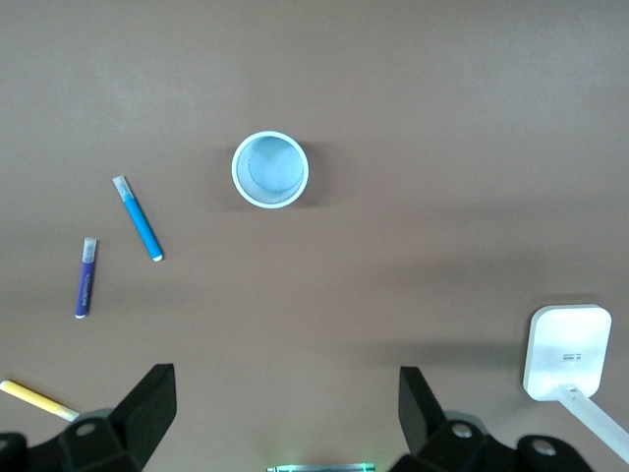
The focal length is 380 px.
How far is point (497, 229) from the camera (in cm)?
56.4
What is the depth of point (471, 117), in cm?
52.2
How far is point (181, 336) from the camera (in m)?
0.610
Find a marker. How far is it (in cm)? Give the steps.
Pixel: (128, 197)
Endpoints: (117, 177), (159, 260)
Size in pixels = √((159 − 117)² + (260 − 177)²) = 93 px
True size ≈ 13.4 cm
Distance from the camera = focal length × true size ÷ size in pixels = 380 × 13.4 ÷ 93 = 54.8 cm
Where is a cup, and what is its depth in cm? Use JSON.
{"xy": [269, 164], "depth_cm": 53.6}
